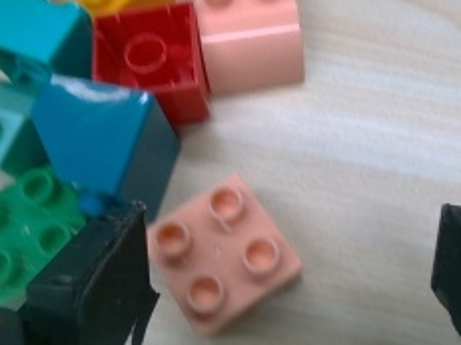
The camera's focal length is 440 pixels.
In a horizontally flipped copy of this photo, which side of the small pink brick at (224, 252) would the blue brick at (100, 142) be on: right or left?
Right.
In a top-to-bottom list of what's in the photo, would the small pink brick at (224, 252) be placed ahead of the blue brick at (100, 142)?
No.
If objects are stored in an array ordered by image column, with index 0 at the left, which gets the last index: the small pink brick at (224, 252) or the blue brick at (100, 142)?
The small pink brick.
